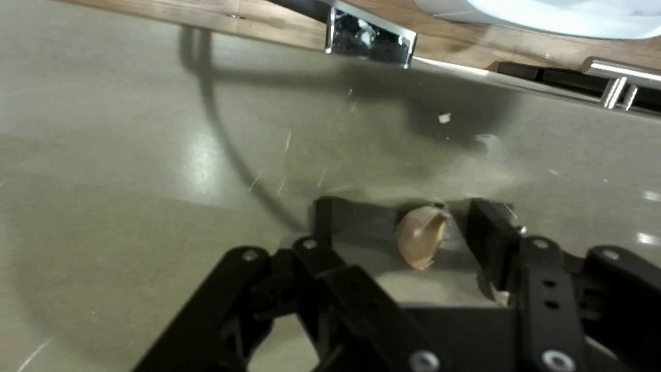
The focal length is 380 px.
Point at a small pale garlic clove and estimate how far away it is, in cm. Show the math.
Position in the image: (420, 237)
Endpoints: (406, 261), (433, 206)
Span in pixels = √((433 - 406)² + (261 - 206)²) = 61 px
True span ≈ 2.7 cm
Depth = focal length × true span / span in pixels = 380 × 2.7 / 61 = 16.8 cm
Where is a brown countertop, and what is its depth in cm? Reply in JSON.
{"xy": [129, 170], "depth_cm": 16.7}
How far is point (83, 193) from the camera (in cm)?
17.2
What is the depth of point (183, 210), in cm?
17.2
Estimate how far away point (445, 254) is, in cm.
17.3
